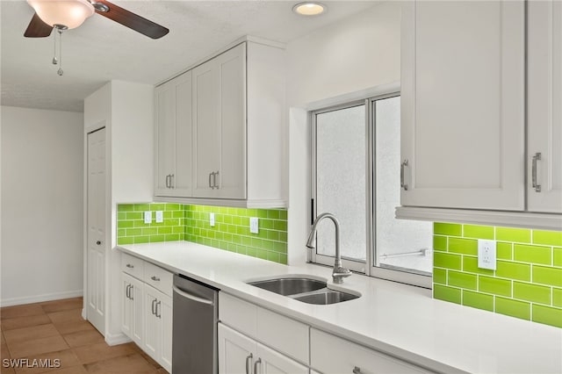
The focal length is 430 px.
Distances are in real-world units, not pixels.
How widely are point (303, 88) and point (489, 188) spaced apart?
160cm

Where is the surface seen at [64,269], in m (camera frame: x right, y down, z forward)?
(-2.79, 1.07, 5.52)

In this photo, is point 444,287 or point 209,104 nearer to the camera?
point 444,287

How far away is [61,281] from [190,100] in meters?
3.48

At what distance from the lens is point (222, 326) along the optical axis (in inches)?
95.5

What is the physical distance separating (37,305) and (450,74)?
5.44 meters

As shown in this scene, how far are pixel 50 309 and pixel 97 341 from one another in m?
1.44

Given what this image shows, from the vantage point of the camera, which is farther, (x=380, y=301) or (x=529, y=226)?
(x=380, y=301)

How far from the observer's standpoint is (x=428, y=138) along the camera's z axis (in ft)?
5.51

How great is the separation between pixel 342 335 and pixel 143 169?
9.72 ft

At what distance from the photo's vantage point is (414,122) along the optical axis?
1.73m

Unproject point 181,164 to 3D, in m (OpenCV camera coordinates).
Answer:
(-0.84, -0.19, 3.63)

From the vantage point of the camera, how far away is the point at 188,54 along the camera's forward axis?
3.17m

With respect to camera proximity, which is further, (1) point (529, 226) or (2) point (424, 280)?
(2) point (424, 280)

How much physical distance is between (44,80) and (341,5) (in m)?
2.93

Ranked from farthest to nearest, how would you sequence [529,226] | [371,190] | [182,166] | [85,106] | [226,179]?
[85,106] > [182,166] > [226,179] > [371,190] > [529,226]

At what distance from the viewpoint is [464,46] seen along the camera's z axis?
157 centimetres

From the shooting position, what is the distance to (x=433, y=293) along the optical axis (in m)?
2.09

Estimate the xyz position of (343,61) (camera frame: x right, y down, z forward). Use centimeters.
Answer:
(37, -73, 251)

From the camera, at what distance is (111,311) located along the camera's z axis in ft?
13.0

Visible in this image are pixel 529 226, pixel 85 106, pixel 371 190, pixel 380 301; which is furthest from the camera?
pixel 85 106

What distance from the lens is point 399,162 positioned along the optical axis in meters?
2.46

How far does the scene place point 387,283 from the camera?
2.40 m
